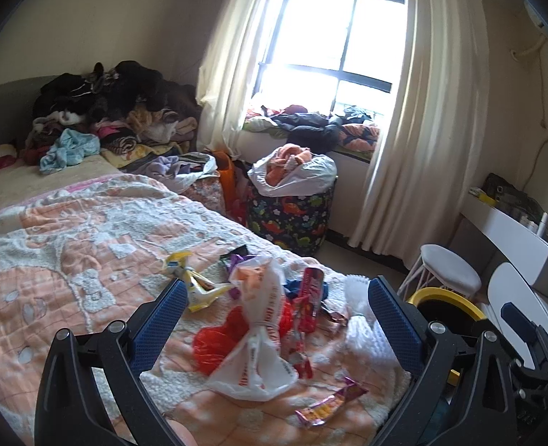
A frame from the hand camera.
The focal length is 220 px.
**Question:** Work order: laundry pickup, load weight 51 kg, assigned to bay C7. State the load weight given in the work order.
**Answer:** 51 kg

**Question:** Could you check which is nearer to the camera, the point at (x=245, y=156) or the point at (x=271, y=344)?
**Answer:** point at (x=271, y=344)

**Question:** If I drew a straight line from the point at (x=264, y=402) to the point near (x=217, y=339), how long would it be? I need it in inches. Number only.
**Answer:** 3.4

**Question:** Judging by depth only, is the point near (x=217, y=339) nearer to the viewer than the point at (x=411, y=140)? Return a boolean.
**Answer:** true

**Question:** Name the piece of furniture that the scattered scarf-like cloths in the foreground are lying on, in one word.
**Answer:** Bed

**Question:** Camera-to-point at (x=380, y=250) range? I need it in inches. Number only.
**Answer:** 52.8

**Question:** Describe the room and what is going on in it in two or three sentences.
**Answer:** This is a lived-in bedroom with a patterned bed in the foreground, where several colourful pieces of cloth are scattered. Clothes are heaped at the back left, and a bright window has more folded fabric on its sill. Black gripper fingers reach in from the bottom of the view.

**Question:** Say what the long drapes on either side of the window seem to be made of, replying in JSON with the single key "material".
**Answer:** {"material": "fabric"}

